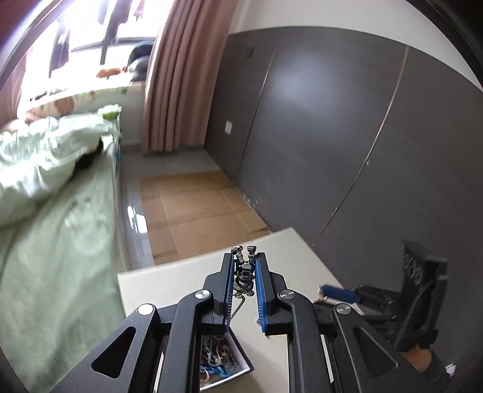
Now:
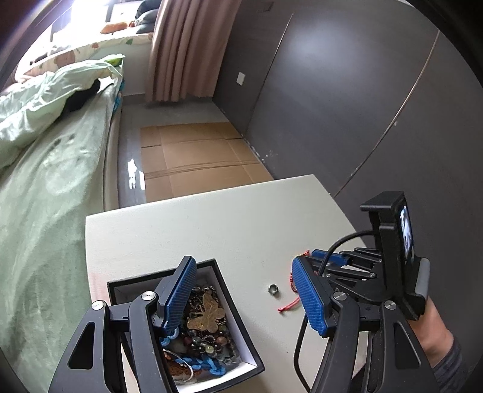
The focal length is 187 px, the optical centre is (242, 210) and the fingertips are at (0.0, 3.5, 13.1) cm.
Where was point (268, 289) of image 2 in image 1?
[256, 321]
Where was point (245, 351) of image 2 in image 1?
[242, 361]
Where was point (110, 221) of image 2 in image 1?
[140, 280]
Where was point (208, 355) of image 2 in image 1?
[218, 364]
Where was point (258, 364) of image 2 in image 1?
[250, 367]
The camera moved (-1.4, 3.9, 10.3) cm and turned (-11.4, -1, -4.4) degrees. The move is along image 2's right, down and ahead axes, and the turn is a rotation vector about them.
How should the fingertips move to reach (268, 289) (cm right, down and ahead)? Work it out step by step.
In image 1: (256, 321)
Lens distortion: significant, but it mostly cancels in the depth
Without the rotation = (256, 321) rotated by (11.4, 1, 4.4) degrees = (251, 276)
Shift in x = 251 - 268 = -17 px
Pixels from centre = 251 - 242 = 9 px
Depth = (focal length * move right - pixels from centre * move ahead) / shift = (187 * (-1.4) - 9 * 10.3) / (-17) = (-261.8 - 92.7) / (-17) = -354.5 / (-17) = 20.9 cm
Right of the camera: about 3.0 cm
Down from the camera: about 9.6 cm
Offset = (right, down, depth) - fingertips = (3.0, 9.6, 20.9) - (0.0, 3.5, 13.1) = (3.0, 6.1, 7.8) cm
Would the fingertips close on that exact spot? no
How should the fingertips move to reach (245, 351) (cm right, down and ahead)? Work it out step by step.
In image 1: (242, 361)
Lens distortion: too large to triangulate
Depth by eye: about 13.1 cm
Right of the camera: about 0.3 cm
Down from the camera: about 12.5 cm
Offset = (right, down, depth) - fingertips = (0.3, 12.5, 13.1) - (0.0, 3.5, 13.1) = (0.3, 9.0, 0.0) cm
Would the fingertips close on that exact spot? no
